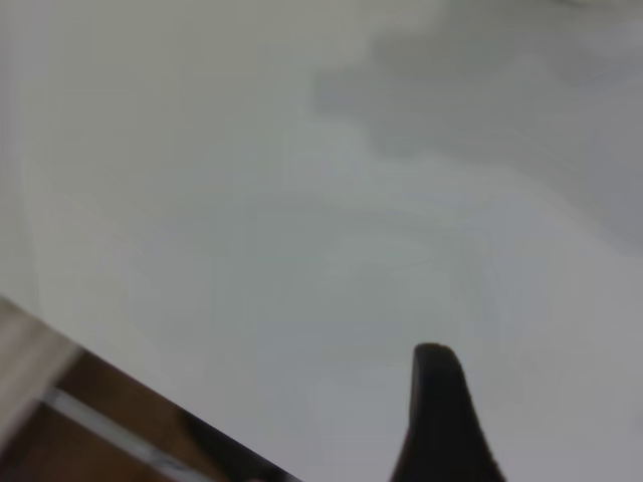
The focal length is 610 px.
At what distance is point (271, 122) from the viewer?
0.289m

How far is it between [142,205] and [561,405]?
0.819 feet

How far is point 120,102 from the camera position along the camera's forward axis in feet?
0.991

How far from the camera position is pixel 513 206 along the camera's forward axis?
28.3 centimetres

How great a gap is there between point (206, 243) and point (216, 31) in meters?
0.112

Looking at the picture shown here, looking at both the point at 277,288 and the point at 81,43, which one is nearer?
the point at 81,43

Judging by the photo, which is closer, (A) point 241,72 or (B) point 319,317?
(A) point 241,72

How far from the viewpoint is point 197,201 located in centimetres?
32.1

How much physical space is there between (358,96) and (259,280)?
0.389ft

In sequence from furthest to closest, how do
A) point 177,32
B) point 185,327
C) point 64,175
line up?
1. point 185,327
2. point 64,175
3. point 177,32

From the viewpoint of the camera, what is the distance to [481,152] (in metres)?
0.274

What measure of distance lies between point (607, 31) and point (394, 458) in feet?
0.702

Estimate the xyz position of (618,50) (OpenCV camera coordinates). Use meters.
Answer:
(0.113, -0.077, 0.242)

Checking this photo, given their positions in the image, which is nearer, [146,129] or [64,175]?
[146,129]

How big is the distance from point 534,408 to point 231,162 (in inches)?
8.29

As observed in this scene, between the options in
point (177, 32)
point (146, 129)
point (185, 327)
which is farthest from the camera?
point (185, 327)

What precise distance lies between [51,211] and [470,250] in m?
0.229

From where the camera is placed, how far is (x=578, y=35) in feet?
0.794

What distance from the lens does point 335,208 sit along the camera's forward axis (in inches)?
11.99

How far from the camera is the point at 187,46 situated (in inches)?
11.01

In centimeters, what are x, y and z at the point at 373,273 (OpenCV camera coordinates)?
(2.3, 1.3, 31.9)

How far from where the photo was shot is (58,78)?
30.2 centimetres

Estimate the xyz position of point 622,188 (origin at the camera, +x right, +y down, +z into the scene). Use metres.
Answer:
(0.127, -0.026, 0.268)
